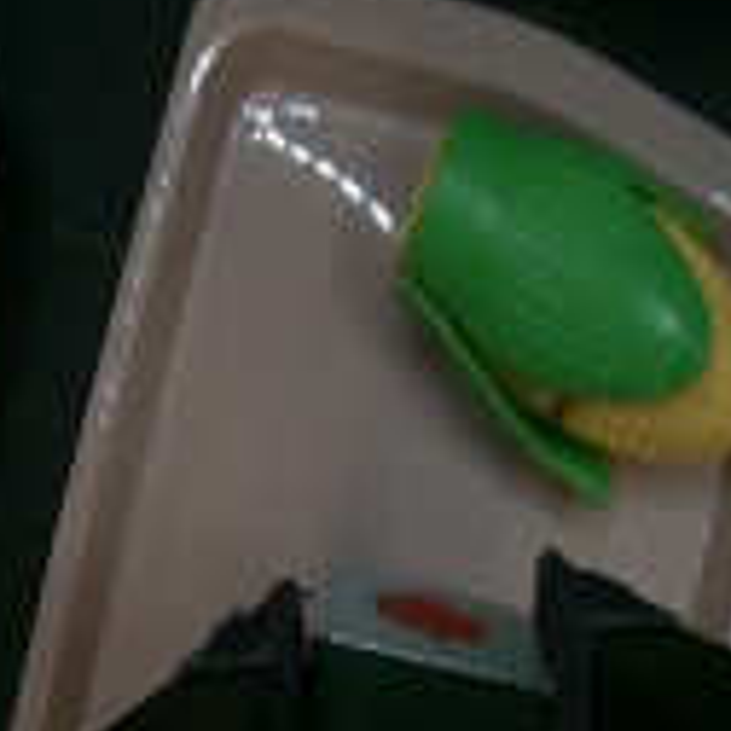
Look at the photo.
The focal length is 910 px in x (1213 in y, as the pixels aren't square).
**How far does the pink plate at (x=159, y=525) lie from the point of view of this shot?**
208 mm.

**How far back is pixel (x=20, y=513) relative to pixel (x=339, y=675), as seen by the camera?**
89 mm.

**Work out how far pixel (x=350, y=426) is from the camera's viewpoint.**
208 mm.

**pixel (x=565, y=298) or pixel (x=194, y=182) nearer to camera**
Pixel (x=565, y=298).

